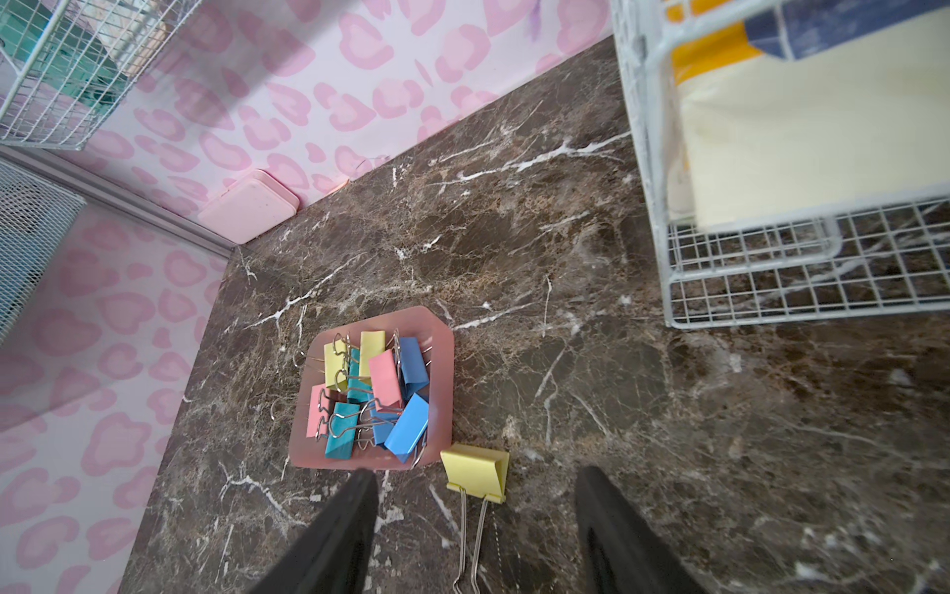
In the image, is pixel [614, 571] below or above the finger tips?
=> Below
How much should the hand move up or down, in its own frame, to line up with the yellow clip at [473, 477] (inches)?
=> Down 5.7 in
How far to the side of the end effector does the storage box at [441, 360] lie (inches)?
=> Left 1.1 in
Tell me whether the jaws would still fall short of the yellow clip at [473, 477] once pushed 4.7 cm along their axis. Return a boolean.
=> True
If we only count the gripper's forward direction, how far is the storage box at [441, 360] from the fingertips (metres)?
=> 0.184 m
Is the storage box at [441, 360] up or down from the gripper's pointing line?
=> Down
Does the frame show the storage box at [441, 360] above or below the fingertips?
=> Above
